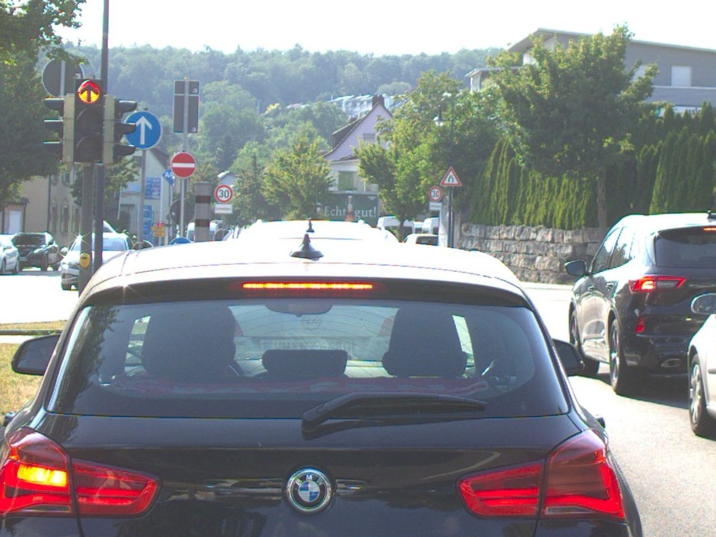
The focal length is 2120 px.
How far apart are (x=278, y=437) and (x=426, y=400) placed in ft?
1.95

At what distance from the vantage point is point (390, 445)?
16.1 ft

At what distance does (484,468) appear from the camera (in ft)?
16.2

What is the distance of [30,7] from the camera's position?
680 inches

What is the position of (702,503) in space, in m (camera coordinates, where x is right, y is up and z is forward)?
(1.88, -1.28, 11.65)

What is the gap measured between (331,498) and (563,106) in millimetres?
57443

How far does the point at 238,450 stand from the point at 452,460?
506mm

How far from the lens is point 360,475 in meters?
4.83

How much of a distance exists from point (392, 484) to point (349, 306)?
570 mm

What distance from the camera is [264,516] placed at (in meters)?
4.88

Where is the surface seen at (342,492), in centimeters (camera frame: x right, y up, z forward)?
(-4, -51, 488)

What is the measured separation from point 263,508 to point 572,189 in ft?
216

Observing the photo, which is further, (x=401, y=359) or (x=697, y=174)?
(x=697, y=174)

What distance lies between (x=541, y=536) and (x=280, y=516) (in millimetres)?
603

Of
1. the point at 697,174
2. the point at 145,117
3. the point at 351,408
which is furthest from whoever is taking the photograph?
the point at 697,174

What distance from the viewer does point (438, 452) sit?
16.1 ft

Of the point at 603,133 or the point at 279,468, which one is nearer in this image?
the point at 279,468

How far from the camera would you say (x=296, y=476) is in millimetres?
4883

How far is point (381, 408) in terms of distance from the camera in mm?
5372

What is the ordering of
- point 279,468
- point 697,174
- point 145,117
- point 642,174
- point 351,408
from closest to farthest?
point 279,468, point 351,408, point 145,117, point 697,174, point 642,174

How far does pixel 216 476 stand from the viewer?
193 inches

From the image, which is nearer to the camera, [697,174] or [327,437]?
[327,437]

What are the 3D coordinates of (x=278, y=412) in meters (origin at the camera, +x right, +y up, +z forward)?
(-0.20, -0.35, 5.22)
